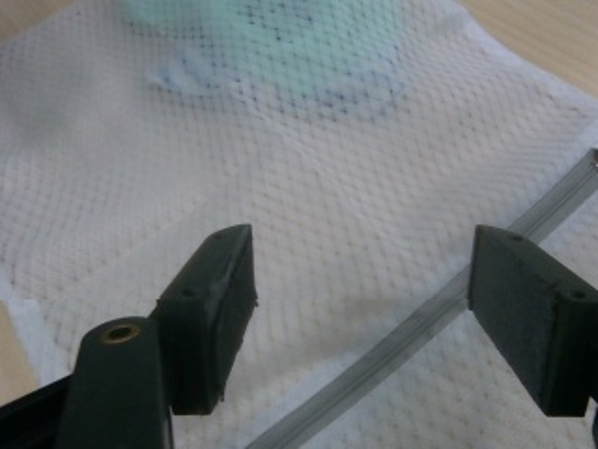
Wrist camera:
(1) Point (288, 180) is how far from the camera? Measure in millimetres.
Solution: 201 mm
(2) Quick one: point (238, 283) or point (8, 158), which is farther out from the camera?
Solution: point (8, 158)
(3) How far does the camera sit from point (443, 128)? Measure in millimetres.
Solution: 207 mm
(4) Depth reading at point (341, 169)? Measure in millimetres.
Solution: 201 mm
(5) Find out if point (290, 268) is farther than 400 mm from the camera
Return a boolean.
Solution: false
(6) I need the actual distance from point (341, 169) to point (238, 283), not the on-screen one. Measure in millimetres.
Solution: 125 mm
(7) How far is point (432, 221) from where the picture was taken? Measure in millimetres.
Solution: 182 mm
